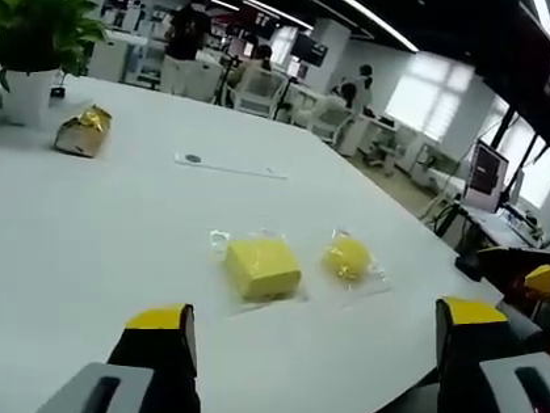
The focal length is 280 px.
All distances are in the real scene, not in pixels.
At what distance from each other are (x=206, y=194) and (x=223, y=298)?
0.243 m

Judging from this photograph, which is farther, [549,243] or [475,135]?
[475,135]

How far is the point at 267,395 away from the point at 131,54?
3.344m

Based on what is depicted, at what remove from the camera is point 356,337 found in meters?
0.345

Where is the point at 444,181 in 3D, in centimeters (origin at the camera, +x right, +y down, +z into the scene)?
(139.3, -18.3, 199.2)

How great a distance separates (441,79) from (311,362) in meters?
5.783

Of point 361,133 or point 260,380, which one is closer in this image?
point 260,380

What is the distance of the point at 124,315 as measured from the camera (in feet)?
0.839

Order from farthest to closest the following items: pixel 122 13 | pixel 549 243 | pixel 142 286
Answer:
pixel 122 13 > pixel 549 243 > pixel 142 286

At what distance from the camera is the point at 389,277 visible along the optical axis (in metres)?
0.499

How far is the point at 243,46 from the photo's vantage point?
10.415ft

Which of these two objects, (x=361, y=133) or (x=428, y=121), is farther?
(x=428, y=121)

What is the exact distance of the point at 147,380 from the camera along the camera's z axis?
63 millimetres

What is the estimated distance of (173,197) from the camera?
479 mm

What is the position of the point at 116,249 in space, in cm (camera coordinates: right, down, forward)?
(-21.3, 6.2, 32.6)

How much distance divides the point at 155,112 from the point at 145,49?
2429 mm

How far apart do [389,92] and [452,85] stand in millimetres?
1484

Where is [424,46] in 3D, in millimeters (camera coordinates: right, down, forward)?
(3025, -3301, 4445)

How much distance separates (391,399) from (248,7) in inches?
147.12

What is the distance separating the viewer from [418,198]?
400.2cm

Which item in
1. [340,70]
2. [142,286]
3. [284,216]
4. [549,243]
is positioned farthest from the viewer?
[340,70]

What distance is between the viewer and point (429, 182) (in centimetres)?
440.6

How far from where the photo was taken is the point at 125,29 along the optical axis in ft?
12.884
